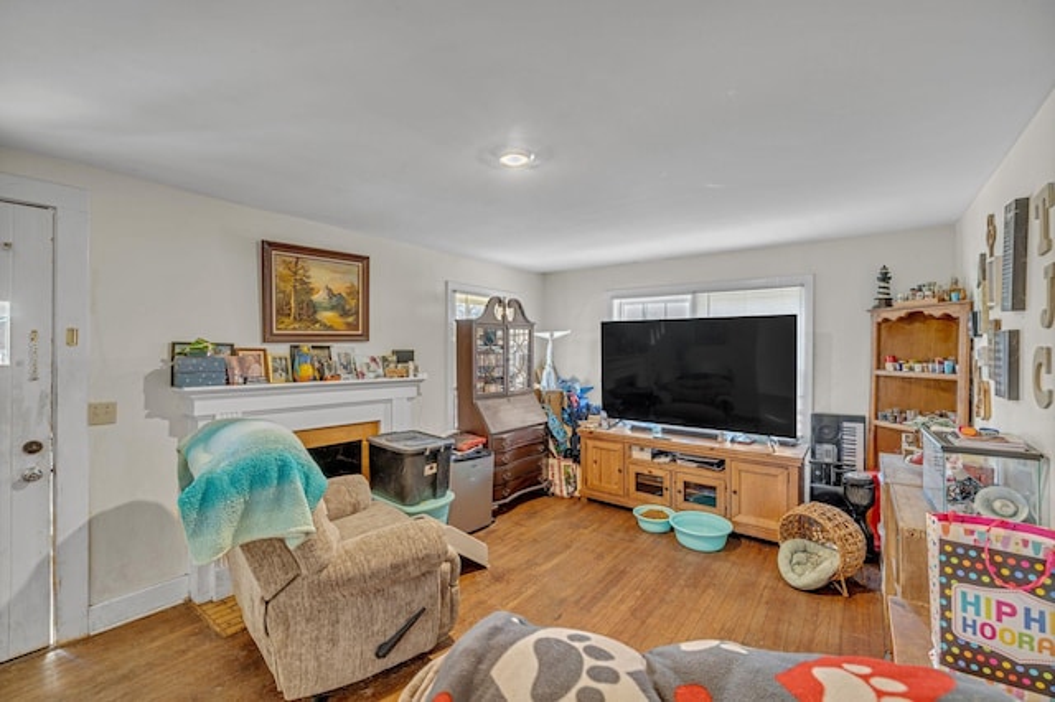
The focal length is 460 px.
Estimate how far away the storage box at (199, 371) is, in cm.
257.6
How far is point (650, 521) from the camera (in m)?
3.66
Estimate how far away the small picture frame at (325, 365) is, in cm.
325.4
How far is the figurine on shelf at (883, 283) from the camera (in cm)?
336.5
